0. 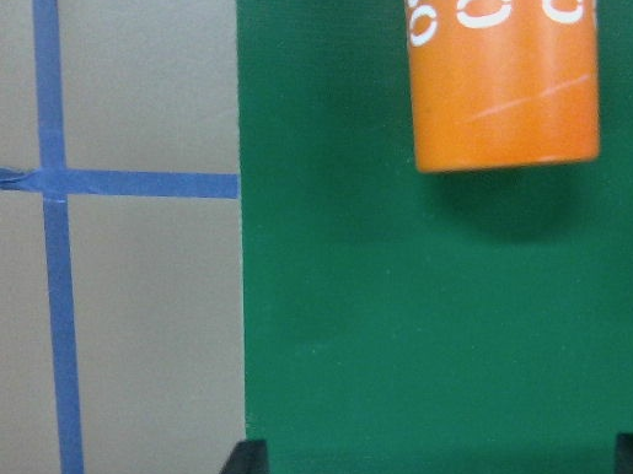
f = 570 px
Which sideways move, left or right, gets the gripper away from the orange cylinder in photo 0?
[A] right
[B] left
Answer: [B] left
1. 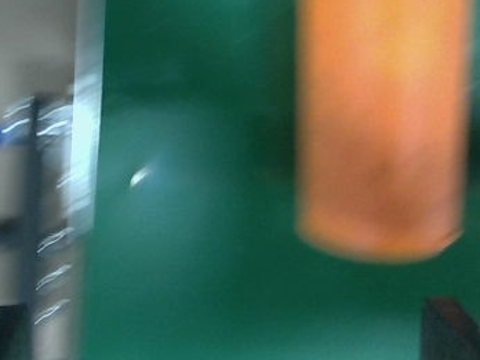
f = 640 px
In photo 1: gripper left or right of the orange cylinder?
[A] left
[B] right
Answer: [A] left
